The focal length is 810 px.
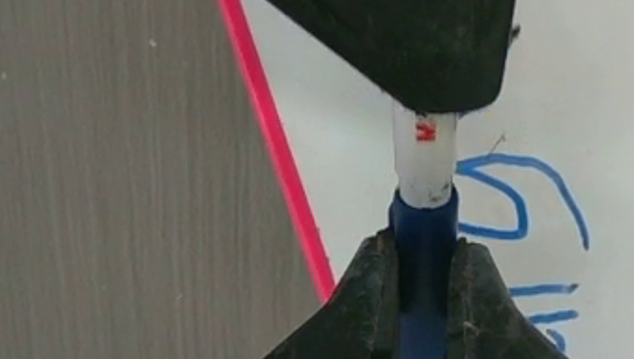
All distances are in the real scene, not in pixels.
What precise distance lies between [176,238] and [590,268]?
15.07 inches

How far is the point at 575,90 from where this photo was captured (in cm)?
26.5

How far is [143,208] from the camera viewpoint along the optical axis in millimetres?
609

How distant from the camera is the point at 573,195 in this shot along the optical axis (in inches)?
10.52

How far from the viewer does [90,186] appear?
0.629 metres

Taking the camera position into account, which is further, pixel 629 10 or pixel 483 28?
pixel 629 10

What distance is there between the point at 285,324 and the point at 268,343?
0.075 ft

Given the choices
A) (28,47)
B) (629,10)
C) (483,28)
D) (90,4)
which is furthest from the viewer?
(28,47)

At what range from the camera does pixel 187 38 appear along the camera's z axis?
0.545 m

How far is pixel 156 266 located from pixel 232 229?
3.20 inches

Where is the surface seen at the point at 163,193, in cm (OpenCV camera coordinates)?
(-10.6, 1.0, 59.5)

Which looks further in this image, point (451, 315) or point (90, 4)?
point (90, 4)

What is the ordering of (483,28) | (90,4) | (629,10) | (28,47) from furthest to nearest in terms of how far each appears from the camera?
(28,47) > (90,4) > (629,10) > (483,28)

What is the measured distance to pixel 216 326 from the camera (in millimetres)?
607

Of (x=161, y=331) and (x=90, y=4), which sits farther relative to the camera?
(x=161, y=331)

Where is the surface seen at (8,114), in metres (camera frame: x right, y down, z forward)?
(-0.230, -0.050, 0.650)

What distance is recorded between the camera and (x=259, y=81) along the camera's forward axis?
23.7 centimetres

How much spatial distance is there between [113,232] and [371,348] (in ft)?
1.846

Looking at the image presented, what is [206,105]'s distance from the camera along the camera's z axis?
55.4 centimetres

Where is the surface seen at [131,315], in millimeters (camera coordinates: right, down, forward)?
(-138, 103, 648)

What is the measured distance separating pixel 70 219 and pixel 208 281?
0.128 m

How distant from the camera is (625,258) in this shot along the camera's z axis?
0.275m

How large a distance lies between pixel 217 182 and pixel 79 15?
152 millimetres
